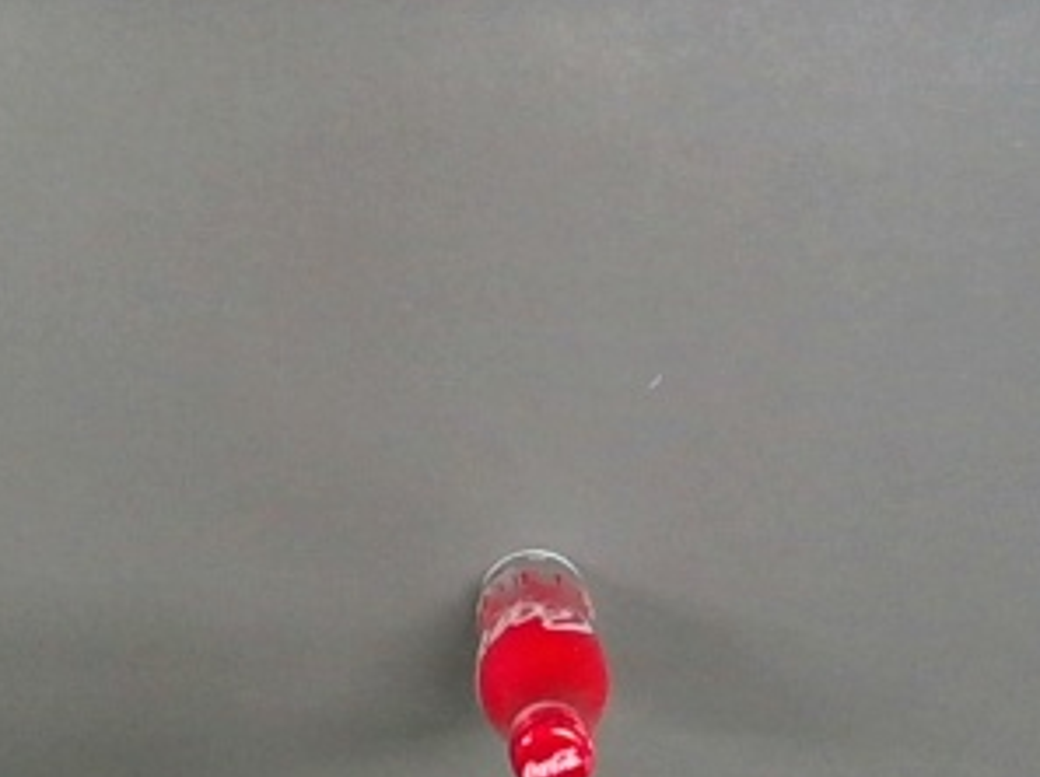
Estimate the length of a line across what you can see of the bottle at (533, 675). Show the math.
True span ≈ 5.4 cm
Edges: (477, 675), (607, 675)
Span in pixels = 607 - 477 = 130 px
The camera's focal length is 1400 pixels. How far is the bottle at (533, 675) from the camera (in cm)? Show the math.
Depth = focal length × true span / span in pixels = 1400 × 5.4 / 130 = 58.2 cm
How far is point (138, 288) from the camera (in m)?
0.618
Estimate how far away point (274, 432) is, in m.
0.627
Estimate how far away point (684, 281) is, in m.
0.619
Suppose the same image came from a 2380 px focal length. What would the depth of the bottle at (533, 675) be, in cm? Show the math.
Depth = focal length × true span / span in pixels = 2380 × 5.4 / 130 = 98.9 cm
